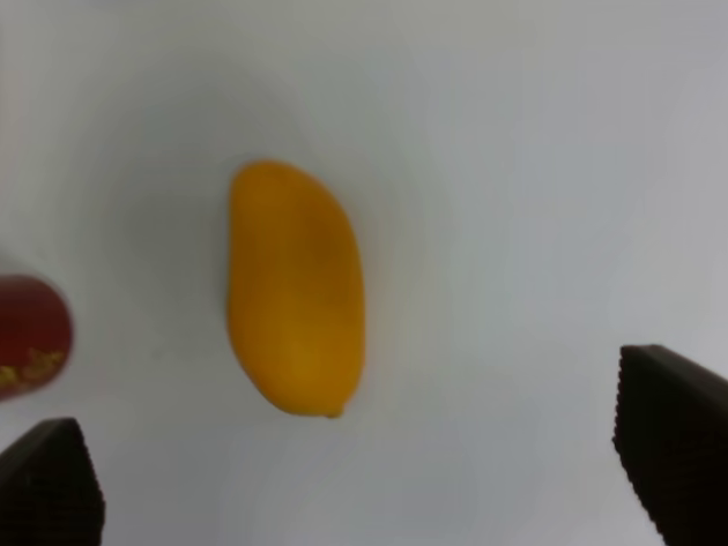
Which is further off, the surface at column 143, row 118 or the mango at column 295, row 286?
the surface at column 143, row 118

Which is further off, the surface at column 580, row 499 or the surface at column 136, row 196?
the surface at column 136, row 196

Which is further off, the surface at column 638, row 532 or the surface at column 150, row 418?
the surface at column 150, row 418

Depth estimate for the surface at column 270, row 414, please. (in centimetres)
35.5 centimeters

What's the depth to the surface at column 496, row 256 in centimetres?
33.6 centimeters

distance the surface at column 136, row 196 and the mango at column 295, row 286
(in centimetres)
11.8 centimeters

